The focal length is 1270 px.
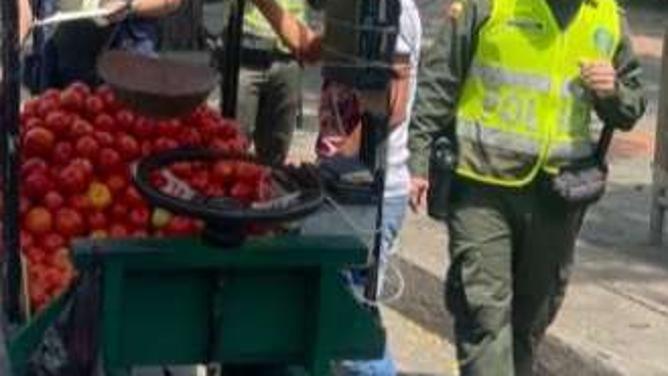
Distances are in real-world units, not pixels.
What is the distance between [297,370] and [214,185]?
57 cm

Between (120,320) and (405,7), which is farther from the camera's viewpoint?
(405,7)

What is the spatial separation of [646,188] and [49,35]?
4.15 meters

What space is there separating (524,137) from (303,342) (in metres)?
1.49

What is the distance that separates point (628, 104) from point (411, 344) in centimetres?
194

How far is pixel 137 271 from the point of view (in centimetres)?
295

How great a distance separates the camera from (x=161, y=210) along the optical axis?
3.35 metres

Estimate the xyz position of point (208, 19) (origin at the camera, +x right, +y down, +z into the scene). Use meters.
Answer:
(-0.63, -0.85, 6.36)

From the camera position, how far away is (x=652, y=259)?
6.77m

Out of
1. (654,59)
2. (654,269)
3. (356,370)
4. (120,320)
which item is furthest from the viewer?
(654,59)

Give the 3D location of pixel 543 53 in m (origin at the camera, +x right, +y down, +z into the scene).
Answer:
(0.69, -0.45, 4.34)

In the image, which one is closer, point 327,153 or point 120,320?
point 120,320

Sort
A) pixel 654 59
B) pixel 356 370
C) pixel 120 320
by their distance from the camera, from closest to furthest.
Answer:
1. pixel 120 320
2. pixel 356 370
3. pixel 654 59

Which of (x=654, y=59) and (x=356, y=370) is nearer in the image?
(x=356, y=370)

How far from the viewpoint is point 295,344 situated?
3.16 meters

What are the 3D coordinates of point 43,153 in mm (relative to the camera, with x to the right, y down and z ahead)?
(-852, -99, 3676)

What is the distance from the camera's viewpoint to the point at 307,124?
9285 millimetres

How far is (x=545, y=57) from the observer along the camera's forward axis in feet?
14.2

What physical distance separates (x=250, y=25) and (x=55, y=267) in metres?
3.06

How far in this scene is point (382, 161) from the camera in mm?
3890

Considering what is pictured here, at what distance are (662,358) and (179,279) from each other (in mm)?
2838

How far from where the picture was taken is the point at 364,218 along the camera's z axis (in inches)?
144

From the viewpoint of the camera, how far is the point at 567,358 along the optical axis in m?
5.32
